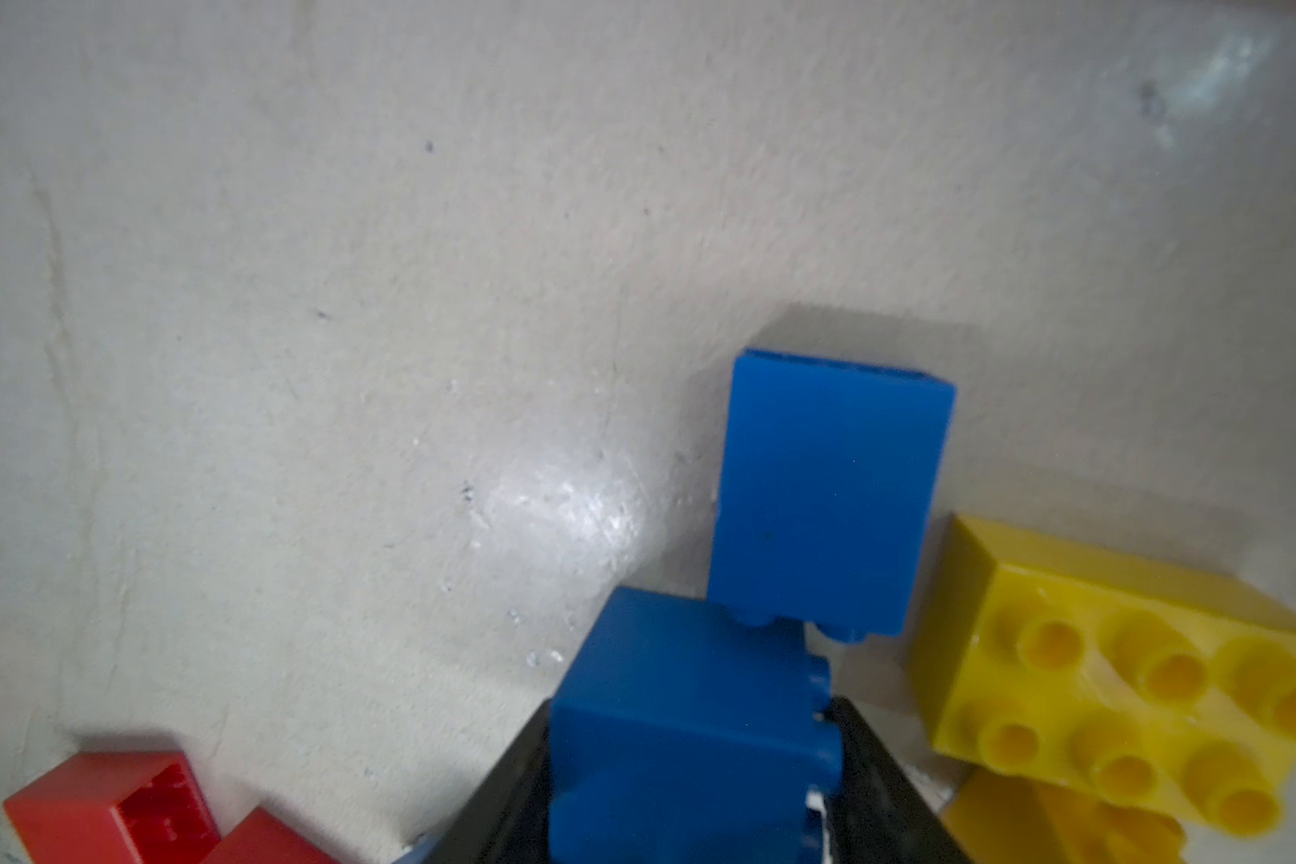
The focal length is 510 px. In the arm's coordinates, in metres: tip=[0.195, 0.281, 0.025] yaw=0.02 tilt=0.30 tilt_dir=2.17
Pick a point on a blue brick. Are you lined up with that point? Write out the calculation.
Blue brick: at (685, 780)
Where the gripper would land: (690, 734)
Error right in the image ≈ 0.002 m
Error up in the image ≈ 0.005 m, after correcting for the viewing angle (in raw pixels, the point is below the landing spot)
Image right, in the arm's axes = (cos(yaw), sin(yaw)) = (cos(0.02), sin(0.02)) = (1.000, 0.020)
Image up, in the arm's axes = (-sin(yaw), cos(yaw)) = (-0.020, 1.000)
Move = error right · image right + error up · image up = 0.002 · (1.000, 0.020) + 0.005 · (-0.020, 1.000) = (0.002, 0.005) m
Goal = tip + move = (0.195, 0.281) + (0.002, 0.005) = (0.197, 0.286) m
Distance to move = √(0.002² + 0.005²) = 0.005 m
Lined up (within 0.02 m)? 0.005 < 0.02, so yes
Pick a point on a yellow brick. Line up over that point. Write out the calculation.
Yellow brick: at (1121, 671)
Where the gripper would land: (690, 734)
Error right in the image ≈ 0.064 m
Error up in the image ≈ 0.024 m
Image right, in the arm's axes = (cos(yaw), sin(yaw)) = (cos(0.02), sin(0.02)) = (1.000, 0.020)
Image up, in the arm's axes = (-sin(yaw), cos(yaw)) = (-0.020, 1.000)
Move = error right · image right + error up · image up = 0.064 · (1.000, 0.020) + 0.024 · (-0.020, 1.000) = (0.064, 0.025) m
Goal = tip + move = (0.195, 0.281) + (0.064, 0.025) = (0.259, 0.306) m
Distance to move = √(0.064² + 0.025²) = 0.069 m
Already lined up (within 0.02 m)? 0.069 ≥ 0.02, so no
